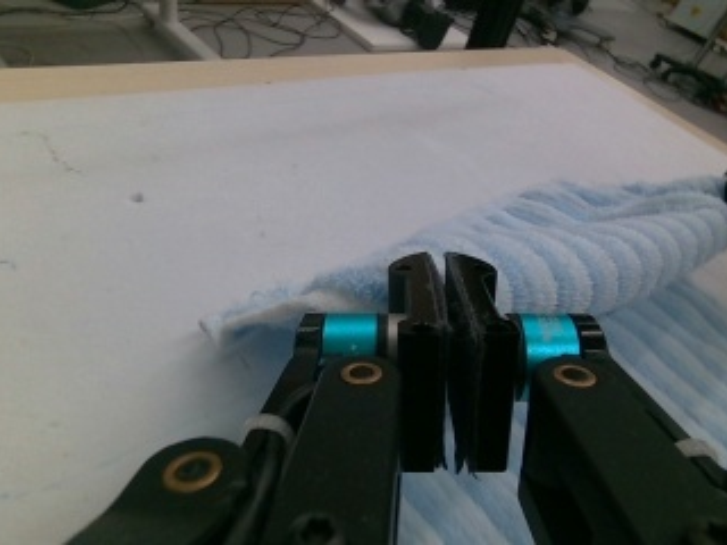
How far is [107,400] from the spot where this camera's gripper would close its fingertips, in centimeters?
11.4

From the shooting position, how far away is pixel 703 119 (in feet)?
8.828

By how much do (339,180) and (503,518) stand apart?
0.188m

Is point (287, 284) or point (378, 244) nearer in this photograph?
point (287, 284)

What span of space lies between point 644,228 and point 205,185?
202mm

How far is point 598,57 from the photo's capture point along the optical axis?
2.960 metres

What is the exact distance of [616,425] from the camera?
5.9 cm

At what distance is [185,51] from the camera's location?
5.569 feet

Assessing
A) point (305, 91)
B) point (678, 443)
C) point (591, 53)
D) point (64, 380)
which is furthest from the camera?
point (591, 53)

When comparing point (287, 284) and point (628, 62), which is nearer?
point (287, 284)

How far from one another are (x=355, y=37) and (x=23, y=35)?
121.0 centimetres

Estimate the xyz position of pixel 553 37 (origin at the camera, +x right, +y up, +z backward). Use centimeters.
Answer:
(117.6, 145.7, -298.3)

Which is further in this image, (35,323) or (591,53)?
(591,53)

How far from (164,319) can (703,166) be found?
46.5 centimetres

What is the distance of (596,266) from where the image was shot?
0.579 feet

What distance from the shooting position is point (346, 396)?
0.066m

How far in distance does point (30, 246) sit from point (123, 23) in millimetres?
1933

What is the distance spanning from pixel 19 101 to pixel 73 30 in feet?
5.695

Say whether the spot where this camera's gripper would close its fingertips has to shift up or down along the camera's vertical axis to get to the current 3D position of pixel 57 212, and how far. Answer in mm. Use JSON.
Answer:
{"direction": "up", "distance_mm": 33}

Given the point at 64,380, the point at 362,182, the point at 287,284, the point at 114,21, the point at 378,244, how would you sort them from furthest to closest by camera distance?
1. the point at 114,21
2. the point at 362,182
3. the point at 378,244
4. the point at 287,284
5. the point at 64,380

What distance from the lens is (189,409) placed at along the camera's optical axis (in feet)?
0.543

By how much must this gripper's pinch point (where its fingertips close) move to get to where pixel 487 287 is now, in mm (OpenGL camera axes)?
(9, 5, 16)

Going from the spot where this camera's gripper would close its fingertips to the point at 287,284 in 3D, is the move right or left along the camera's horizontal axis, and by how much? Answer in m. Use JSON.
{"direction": "left", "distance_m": 0.047}

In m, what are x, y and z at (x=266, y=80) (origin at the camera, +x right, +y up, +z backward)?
(-0.066, 0.133, -0.344)

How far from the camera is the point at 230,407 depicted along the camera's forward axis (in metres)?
0.169

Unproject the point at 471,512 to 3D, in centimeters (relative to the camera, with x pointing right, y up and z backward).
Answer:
(3.6, -7.9, -16.1)

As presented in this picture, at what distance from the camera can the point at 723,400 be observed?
0.224 metres
